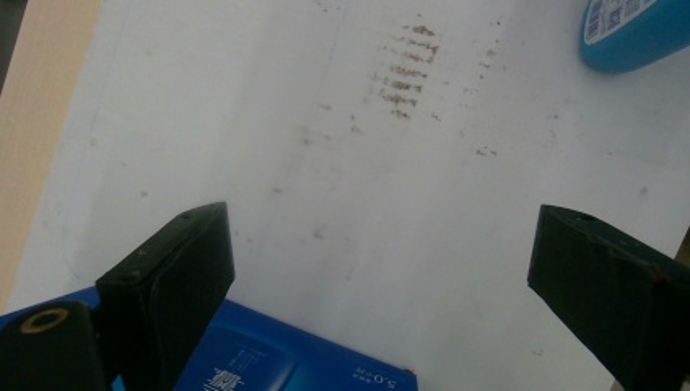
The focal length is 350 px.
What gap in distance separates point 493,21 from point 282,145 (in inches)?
7.47

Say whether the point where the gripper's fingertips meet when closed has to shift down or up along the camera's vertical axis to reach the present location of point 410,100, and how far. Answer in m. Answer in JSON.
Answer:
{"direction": "up", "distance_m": 0.082}

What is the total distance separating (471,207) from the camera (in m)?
0.276

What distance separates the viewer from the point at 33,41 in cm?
31.1

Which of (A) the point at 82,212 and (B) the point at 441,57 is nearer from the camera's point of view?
(B) the point at 441,57

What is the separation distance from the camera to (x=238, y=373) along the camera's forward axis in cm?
21.7

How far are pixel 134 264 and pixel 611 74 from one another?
0.325 m

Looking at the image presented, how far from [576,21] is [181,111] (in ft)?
1.046

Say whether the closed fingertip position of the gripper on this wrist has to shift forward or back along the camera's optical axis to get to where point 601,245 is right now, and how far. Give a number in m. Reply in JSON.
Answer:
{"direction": "back", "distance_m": 0.046}

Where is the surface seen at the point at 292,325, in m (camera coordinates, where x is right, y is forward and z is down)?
(-0.045, 0.296, 0.108)

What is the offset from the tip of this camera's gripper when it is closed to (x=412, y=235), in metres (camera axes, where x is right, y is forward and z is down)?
(0.044, 0.168, 0.024)

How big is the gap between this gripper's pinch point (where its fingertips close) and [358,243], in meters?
0.176

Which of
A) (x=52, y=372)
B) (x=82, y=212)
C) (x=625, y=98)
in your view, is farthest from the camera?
(x=82, y=212)

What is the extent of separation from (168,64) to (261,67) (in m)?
0.081

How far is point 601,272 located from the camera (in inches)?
2.66

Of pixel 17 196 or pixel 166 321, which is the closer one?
pixel 166 321

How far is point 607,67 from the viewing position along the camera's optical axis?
0.250 m

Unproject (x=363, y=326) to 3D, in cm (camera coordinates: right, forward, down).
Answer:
(1.5, 29.0, 10.7)

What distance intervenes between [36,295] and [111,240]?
0.308ft

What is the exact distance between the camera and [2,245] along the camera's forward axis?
325 mm

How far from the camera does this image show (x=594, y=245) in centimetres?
6.9

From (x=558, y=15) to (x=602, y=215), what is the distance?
0.155m

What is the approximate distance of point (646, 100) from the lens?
26.0cm

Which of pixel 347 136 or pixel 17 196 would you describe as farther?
pixel 17 196

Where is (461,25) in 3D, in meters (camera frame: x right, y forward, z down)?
(0.089, 0.270, -0.131)

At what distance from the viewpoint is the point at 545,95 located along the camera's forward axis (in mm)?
267

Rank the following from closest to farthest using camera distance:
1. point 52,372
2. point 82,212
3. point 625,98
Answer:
point 52,372 → point 625,98 → point 82,212
